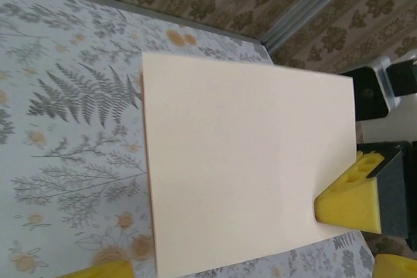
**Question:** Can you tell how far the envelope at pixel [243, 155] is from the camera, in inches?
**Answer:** 5.8 inches

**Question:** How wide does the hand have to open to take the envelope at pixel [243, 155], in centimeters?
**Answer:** 9.9 centimeters

